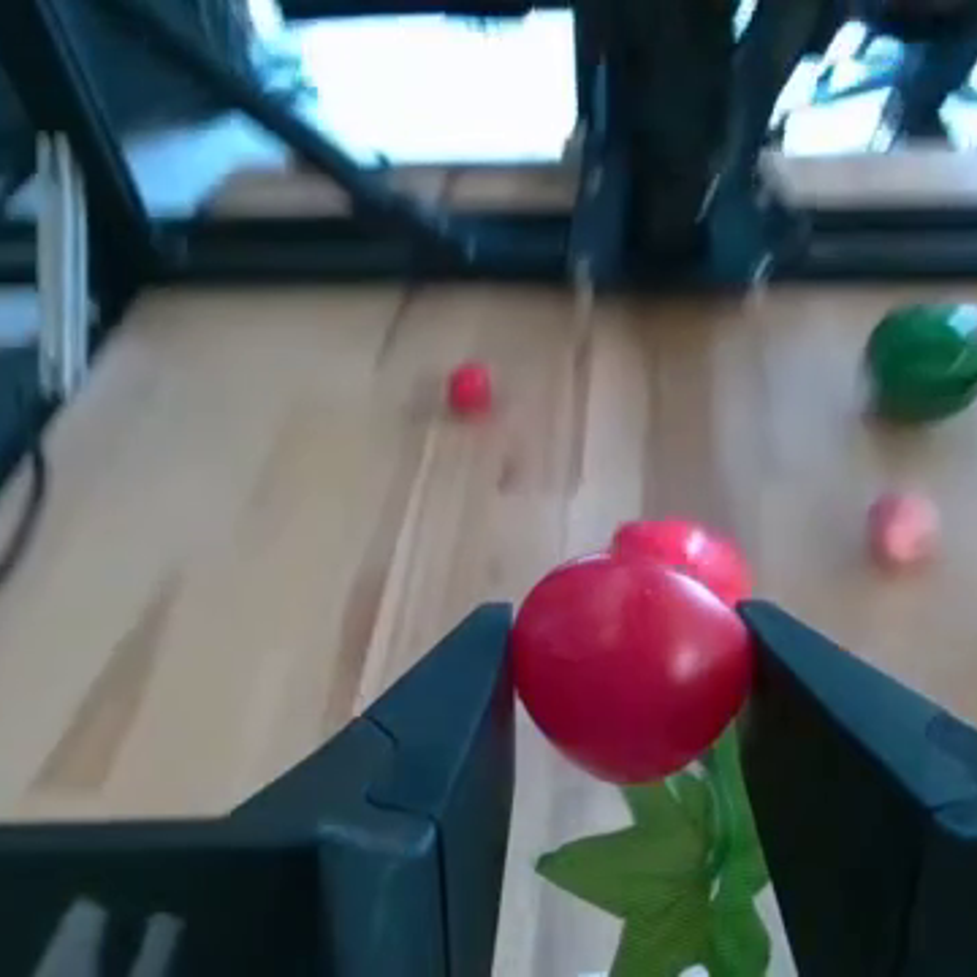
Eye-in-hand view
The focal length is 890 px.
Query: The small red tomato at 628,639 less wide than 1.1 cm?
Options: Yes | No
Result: No
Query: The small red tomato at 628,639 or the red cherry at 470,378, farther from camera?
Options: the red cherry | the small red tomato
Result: the red cherry
